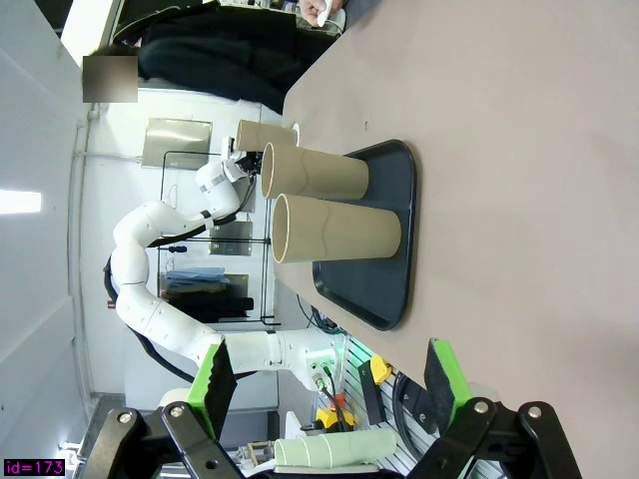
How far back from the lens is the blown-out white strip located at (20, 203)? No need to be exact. 2215 mm
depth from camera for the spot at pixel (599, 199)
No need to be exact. 216 mm
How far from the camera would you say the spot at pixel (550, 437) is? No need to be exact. 81 mm
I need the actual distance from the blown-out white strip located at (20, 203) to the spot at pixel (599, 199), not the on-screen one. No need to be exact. 3357 mm
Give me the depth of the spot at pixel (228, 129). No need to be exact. 4121 mm
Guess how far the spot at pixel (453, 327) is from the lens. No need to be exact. 373 mm
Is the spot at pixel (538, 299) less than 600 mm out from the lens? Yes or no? Yes
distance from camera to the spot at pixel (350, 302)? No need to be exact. 605 mm
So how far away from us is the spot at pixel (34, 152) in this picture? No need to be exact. 2346 mm
